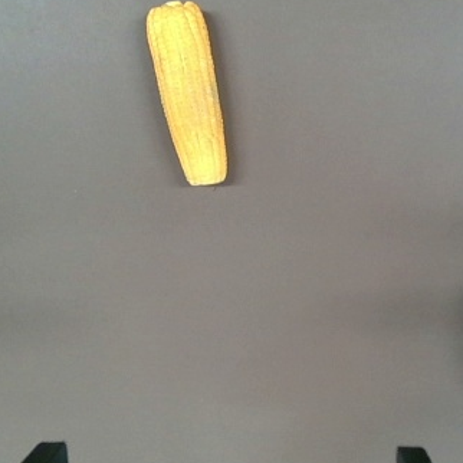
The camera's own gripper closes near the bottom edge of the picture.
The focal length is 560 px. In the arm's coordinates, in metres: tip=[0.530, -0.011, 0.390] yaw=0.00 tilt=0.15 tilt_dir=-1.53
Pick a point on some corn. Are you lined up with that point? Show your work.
Corn: pixel (176, 25)
Spot straight below the gripper: (256, 213)
Offset right in the image ~ -0.061 m
Offset up in the image ~ 0.166 m
Image right, in the arm's axes = (cos(yaw), sin(yaw)) = (cos(0.00), sin(0.00)) = (1.000, 0.000)
Image up, in the arm's axes = (-sin(yaw), cos(yaw)) = (0.000, 1.000)
Move = offset right * image right + offset up * image up = -0.061 * (1.000, 0.000) + 0.166 * (0.000, 1.000) = (-0.061, 0.166) m
New position = tip + move = (0.530, -0.011) + (-0.061, 0.166) = (0.469, 0.155) m
Distance to move = sqrt((-0.061)**2 + 0.166**2) = 0.177 m
Lined up (within 0.02 m)? 0.177 >= 0.02, so no
